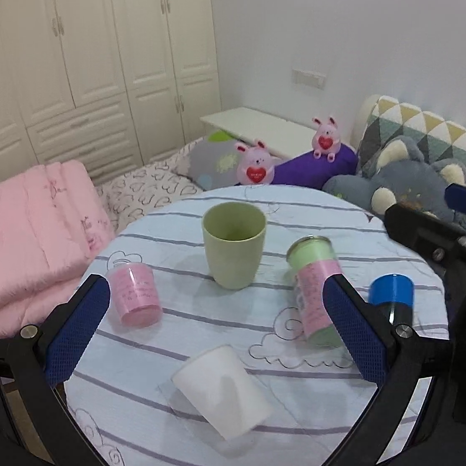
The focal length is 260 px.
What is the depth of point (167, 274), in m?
0.371
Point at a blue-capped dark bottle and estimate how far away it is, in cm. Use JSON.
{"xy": [392, 295], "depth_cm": 23.0}
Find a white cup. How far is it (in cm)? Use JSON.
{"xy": [221, 390], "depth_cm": 18.2}
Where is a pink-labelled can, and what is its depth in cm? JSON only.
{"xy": [312, 287], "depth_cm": 26.3}
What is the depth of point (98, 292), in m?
0.097
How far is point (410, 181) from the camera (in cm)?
67.0
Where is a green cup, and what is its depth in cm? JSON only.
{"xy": [233, 245], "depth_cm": 28.1}
